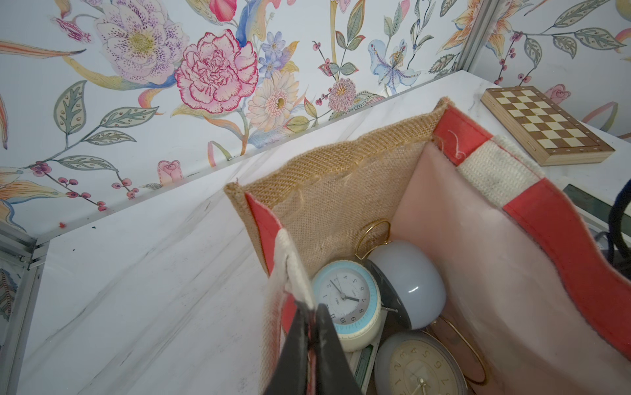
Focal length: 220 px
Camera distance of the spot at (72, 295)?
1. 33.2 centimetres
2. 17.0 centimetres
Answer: 1.
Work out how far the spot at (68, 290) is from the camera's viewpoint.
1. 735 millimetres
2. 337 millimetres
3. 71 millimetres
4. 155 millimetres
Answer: 2.
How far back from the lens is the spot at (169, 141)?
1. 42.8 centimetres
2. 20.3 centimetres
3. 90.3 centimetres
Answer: 1.
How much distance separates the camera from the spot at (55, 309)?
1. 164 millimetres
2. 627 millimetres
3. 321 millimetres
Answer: 3.
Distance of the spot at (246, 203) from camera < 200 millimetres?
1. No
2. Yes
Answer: 2.
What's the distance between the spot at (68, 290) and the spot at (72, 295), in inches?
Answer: 0.5 inches
